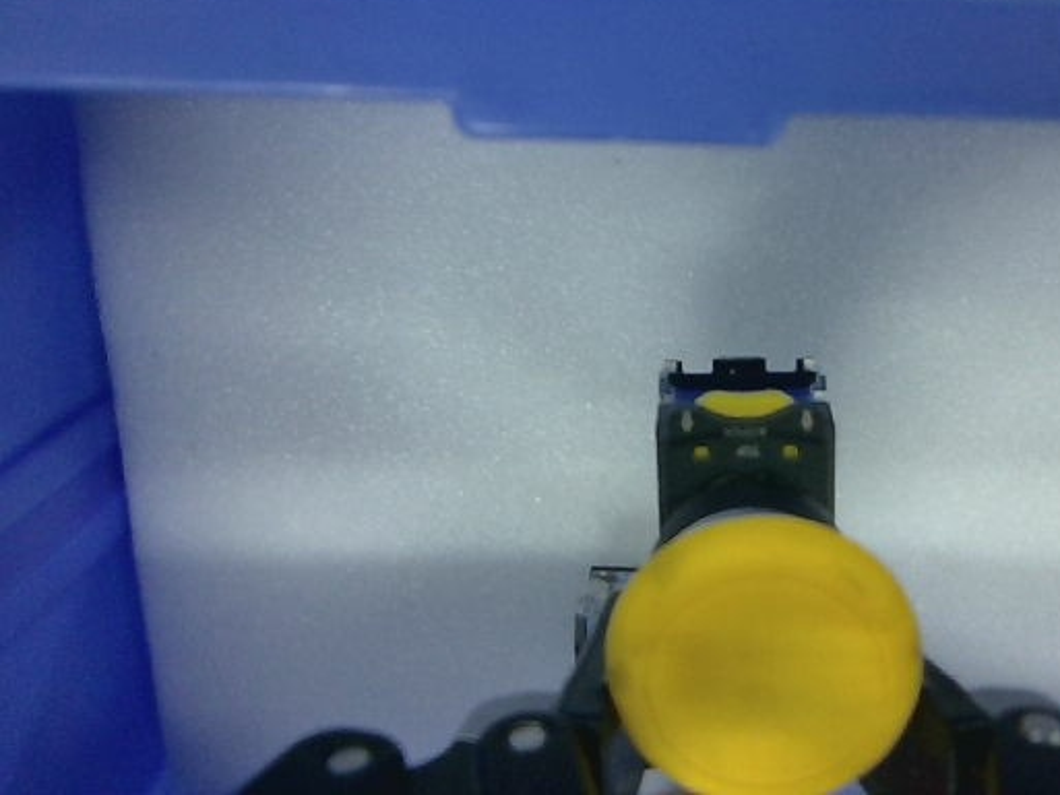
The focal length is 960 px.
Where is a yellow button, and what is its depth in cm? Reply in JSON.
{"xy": [765, 651], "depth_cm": 11.9}
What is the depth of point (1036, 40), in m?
0.09
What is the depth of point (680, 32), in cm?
8.5
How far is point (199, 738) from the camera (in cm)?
22.5
